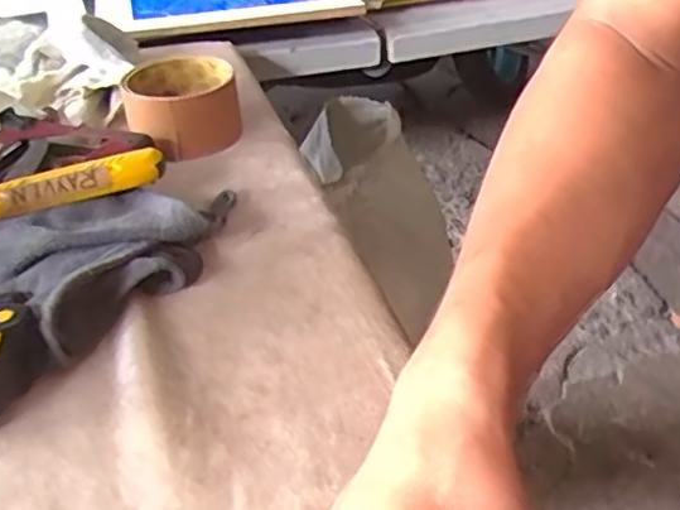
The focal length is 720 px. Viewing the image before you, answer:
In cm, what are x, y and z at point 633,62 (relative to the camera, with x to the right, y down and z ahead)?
(12.4, -8.1, 30.5)

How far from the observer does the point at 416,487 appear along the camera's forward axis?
0.190 meters

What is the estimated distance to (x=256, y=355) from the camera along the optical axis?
0.367 meters

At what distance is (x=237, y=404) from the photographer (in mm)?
338

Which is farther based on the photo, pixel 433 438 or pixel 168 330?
pixel 168 330

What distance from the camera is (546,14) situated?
90.2cm

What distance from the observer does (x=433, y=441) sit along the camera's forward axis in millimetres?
200

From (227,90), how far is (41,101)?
0.562 ft

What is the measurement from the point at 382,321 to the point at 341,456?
91mm

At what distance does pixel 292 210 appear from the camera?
18.69 inches

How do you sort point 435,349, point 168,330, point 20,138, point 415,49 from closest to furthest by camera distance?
point 435,349, point 168,330, point 20,138, point 415,49

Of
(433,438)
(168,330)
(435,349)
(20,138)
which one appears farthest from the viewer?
(20,138)

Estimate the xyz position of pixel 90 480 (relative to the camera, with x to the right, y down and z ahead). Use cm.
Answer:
(-10.6, 9.5, 30.7)

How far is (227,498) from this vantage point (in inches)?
11.71

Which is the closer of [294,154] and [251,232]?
[251,232]

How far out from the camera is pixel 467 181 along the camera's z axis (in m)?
2.139

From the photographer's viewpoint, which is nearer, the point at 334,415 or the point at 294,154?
the point at 334,415

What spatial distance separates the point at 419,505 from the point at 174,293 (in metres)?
0.254

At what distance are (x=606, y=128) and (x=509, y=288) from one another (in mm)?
96

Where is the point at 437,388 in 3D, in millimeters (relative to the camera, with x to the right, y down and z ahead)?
(29, 40, 218)

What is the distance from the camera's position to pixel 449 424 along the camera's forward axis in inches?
8.00

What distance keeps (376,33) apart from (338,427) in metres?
0.613
